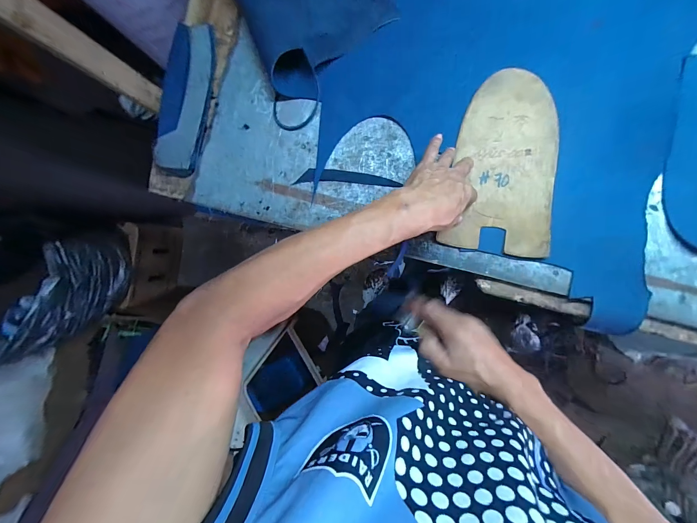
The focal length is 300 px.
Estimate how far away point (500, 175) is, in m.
0.422
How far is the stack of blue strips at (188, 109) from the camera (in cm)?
45.9
